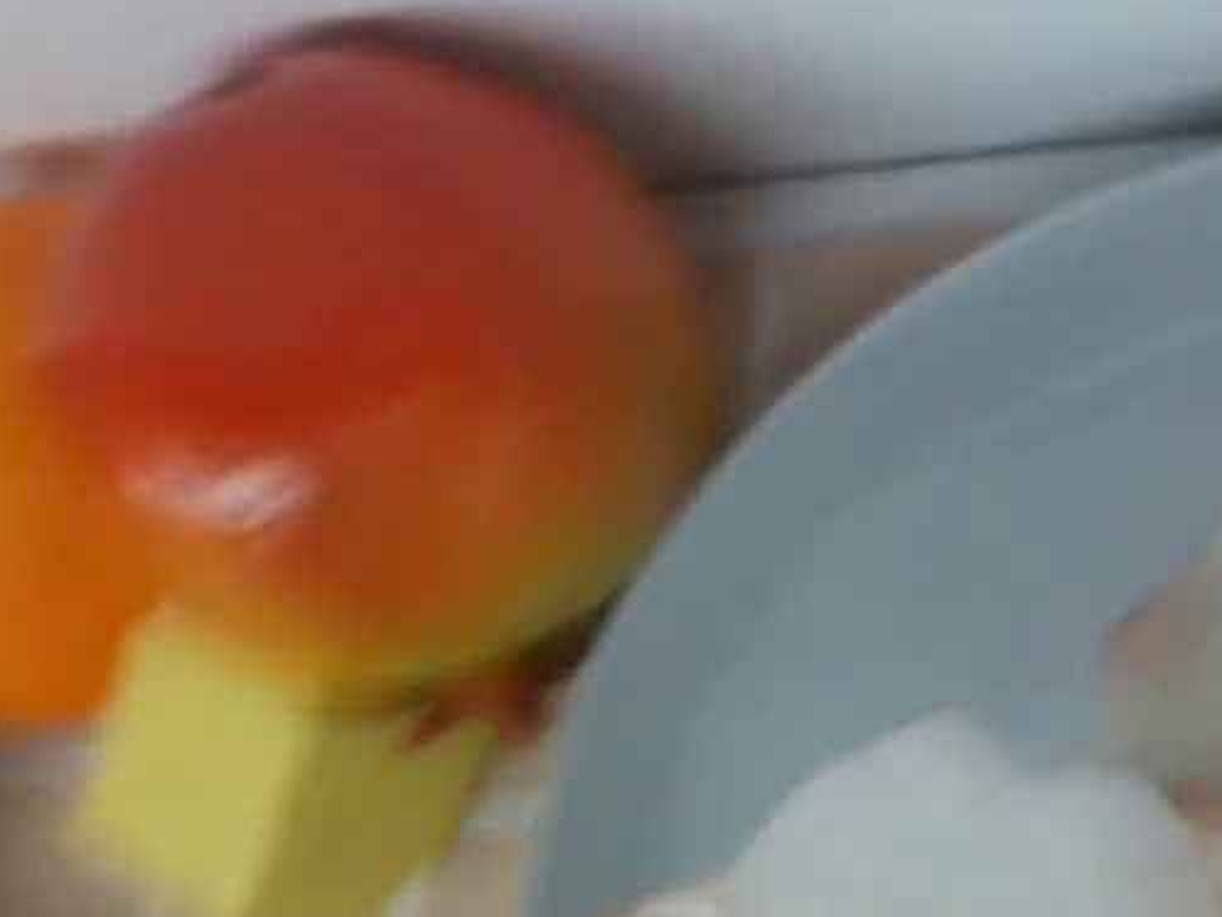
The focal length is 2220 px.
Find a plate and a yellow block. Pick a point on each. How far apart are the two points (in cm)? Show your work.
Plate: pixel (915, 549), depth ≈ 25.5 cm
Yellow block: pixel (271, 807), depth ≈ 27.4 cm
Offset in the image plane ≈ 8.1 cm
Depth offset = 27.4 − 25.5 = 1.9 cm
Straight-line distance = √(offset in the image plane² + depth offset²) = √(8.1² + 1.9²) = 8.3 cm
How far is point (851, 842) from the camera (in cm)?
14.5
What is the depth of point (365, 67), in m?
0.25
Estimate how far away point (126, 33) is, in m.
0.26
